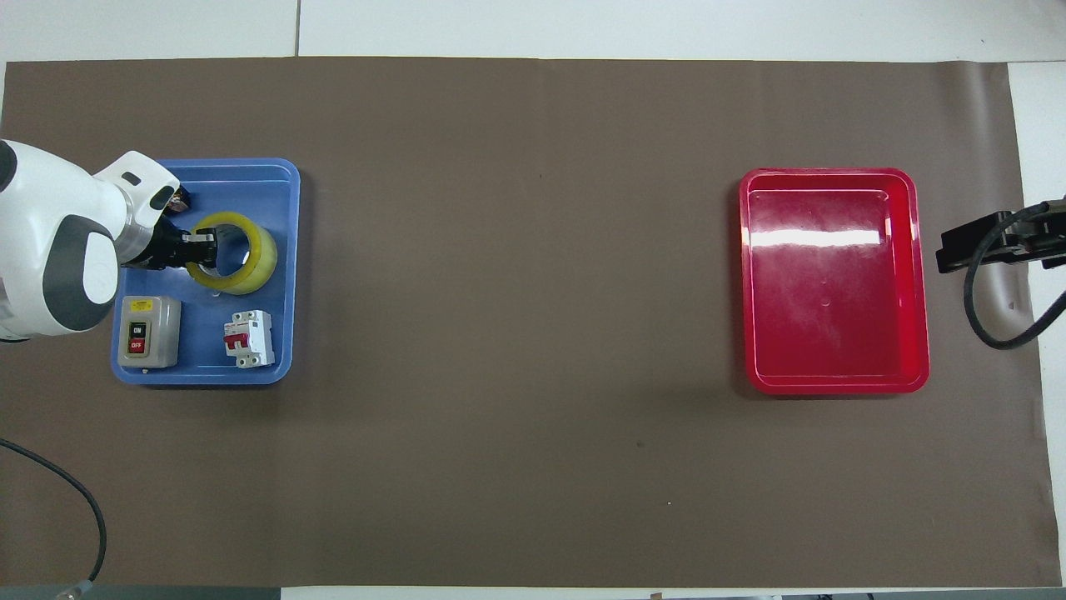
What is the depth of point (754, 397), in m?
0.843
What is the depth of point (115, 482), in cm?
82.2
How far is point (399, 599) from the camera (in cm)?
81.2
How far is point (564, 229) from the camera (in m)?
0.874
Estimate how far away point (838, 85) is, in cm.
88.9
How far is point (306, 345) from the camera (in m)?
0.844
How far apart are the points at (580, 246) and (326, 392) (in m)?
0.437
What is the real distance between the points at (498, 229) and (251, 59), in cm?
48.1
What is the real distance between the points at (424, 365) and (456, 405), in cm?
7.6
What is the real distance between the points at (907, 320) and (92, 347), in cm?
120.7
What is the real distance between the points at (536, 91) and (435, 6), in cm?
21.9
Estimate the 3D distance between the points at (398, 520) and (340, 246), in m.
0.415
